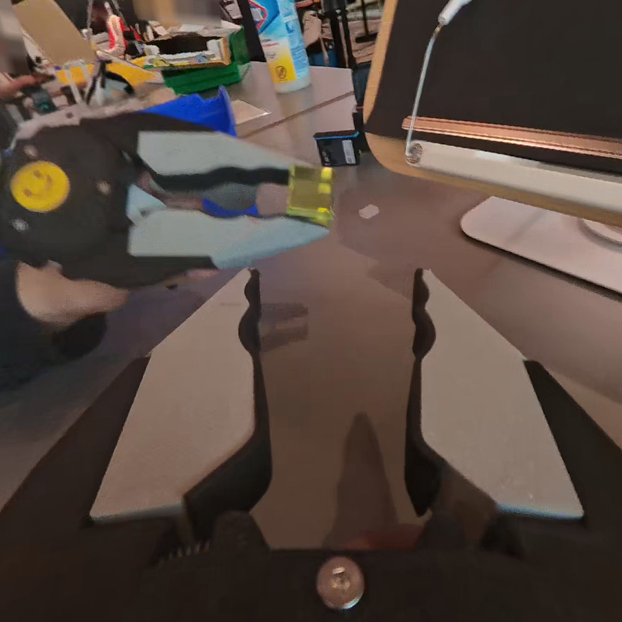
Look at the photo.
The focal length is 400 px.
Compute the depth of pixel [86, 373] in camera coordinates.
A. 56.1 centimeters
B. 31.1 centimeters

B

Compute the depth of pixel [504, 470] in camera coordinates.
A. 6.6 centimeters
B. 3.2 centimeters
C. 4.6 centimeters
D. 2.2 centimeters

A

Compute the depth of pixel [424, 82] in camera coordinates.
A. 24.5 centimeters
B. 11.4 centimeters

A

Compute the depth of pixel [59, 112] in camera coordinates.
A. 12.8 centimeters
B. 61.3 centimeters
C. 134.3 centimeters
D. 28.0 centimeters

C

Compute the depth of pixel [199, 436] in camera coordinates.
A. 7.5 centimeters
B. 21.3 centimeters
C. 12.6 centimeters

A

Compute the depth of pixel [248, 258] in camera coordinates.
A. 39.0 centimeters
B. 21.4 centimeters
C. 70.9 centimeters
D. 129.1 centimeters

B

